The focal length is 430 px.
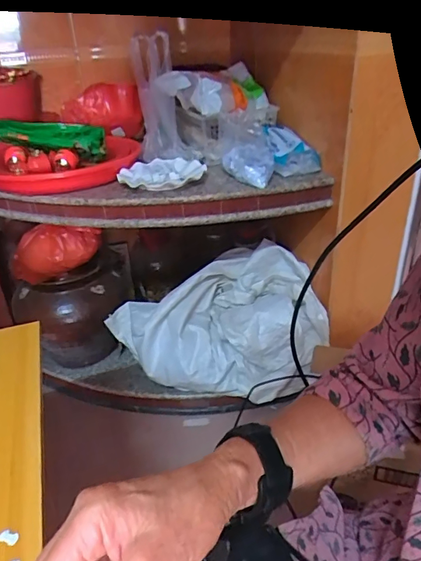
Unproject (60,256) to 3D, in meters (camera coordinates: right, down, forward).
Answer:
(-0.363, -0.058, 1.049)

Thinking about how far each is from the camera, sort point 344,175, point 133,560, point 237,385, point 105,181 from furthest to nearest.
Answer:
point 237,385
point 105,181
point 344,175
point 133,560

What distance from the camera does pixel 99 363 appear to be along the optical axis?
1233 mm

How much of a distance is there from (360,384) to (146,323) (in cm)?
74.2

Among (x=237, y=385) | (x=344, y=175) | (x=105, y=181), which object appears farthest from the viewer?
(x=237, y=385)

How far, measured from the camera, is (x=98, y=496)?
9.34 inches

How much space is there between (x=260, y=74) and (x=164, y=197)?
0.452 meters

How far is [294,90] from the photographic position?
40.81 inches

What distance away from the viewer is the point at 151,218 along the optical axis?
85.6 centimetres

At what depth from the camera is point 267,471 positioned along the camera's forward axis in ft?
0.987

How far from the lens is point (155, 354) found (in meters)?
1.051

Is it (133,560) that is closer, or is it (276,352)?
(133,560)

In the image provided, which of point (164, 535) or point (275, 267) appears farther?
point (275, 267)

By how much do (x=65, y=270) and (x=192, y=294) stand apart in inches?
12.77

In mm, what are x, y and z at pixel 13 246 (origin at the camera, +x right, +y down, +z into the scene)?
(-567, -97, 1250)

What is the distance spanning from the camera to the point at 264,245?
1.085 m

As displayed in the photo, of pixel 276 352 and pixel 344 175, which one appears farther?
pixel 276 352

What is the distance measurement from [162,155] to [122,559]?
90.1cm

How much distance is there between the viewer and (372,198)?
0.892 m

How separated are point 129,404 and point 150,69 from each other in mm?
819

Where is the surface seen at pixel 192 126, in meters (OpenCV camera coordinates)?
(-0.041, -0.358, 1.010)

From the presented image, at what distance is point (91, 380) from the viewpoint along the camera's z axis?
1186 millimetres

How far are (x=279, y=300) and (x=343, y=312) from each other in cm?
15.4
